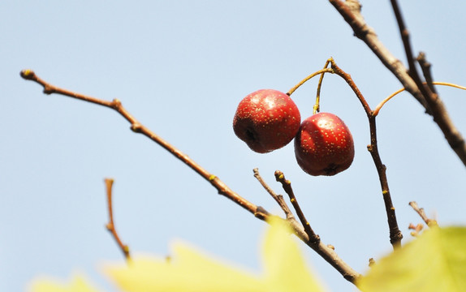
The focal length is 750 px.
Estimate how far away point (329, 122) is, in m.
0.240
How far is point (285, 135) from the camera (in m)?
0.240
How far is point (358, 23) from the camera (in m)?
0.150
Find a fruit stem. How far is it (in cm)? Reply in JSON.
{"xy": [319, 86], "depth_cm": 23.5}
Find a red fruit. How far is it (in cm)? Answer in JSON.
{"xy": [266, 120], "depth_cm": 23.7}
